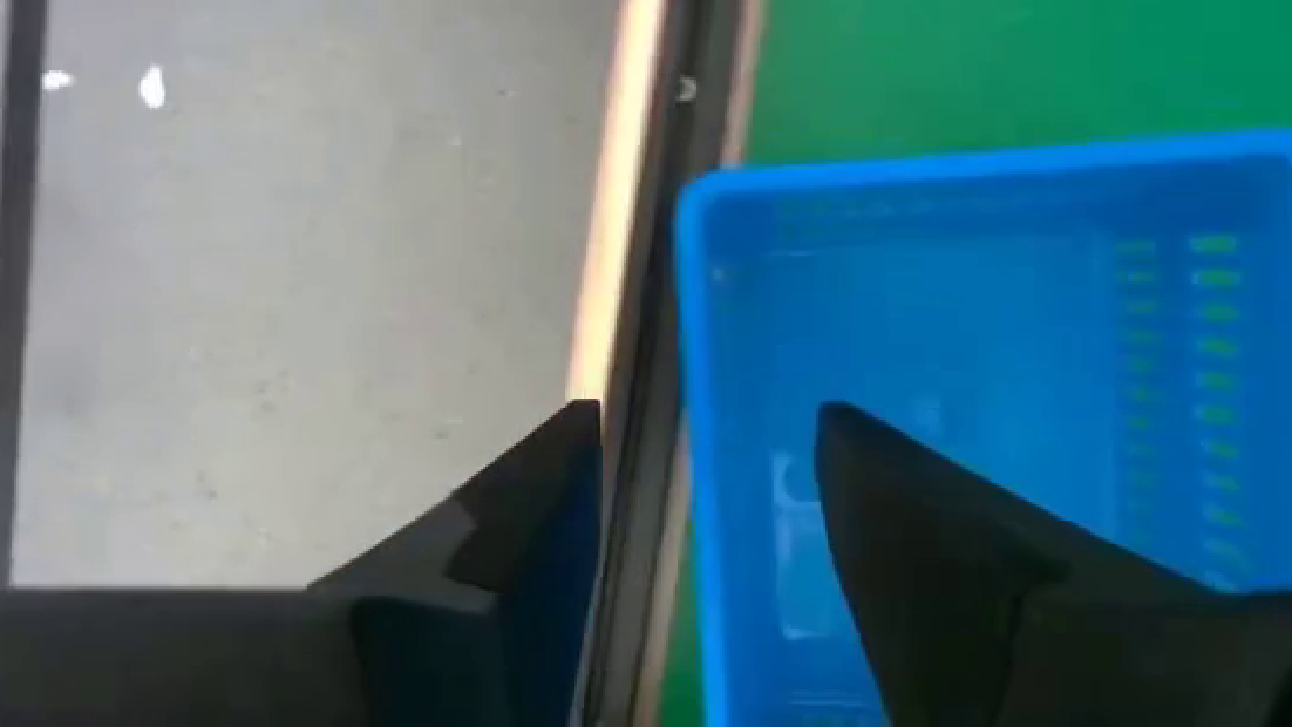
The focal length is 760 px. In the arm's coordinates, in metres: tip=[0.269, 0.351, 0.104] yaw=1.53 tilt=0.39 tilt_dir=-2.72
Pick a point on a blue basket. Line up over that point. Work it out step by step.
Blue basket: at (1054, 303)
Going straight down, the gripper lands at: (747, 385)
Error right in the picture ≈ 0.073 m
Error up in the picture ≈ 0.021 m
Picture right, in the arm's axes = (cos(yaw), sin(yaw)) = (cos(1.53), sin(1.53)) = (0.041, 0.999)
Picture up, in the arm's axes = (-sin(yaw), cos(yaw)) = (-0.999, 0.041)
Move = error right * picture right + error up * picture up = 0.073 * (0.041, 0.999) + 0.021 * (-0.999, 0.041) = (-0.018, 0.074) m
New position = tip + move = (0.269, 0.351) + (-0.018, 0.074) = (0.251, 0.425) m
Distance to move = sqrt((-0.018)^2 + 0.074^2) = 0.076 m
Lined up before the move (within 0.02 m)? 0.076 >= 0.02, so no
